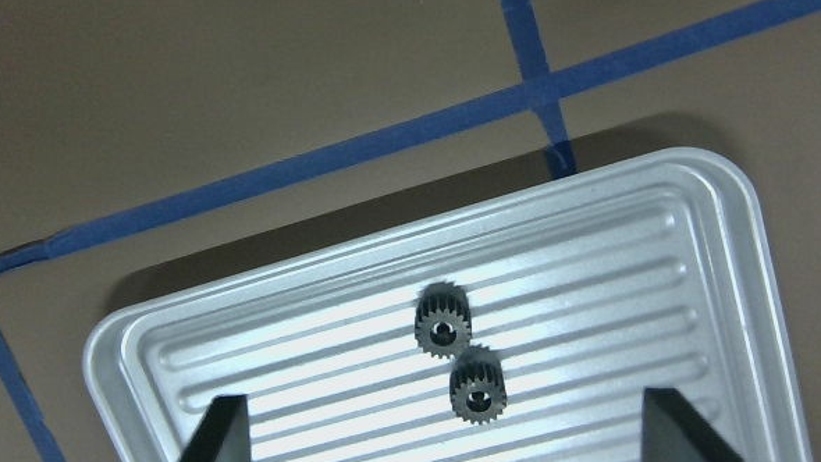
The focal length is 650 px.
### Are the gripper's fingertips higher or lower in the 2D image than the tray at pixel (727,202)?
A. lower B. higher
A. lower

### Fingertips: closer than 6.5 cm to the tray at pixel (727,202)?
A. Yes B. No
B. No

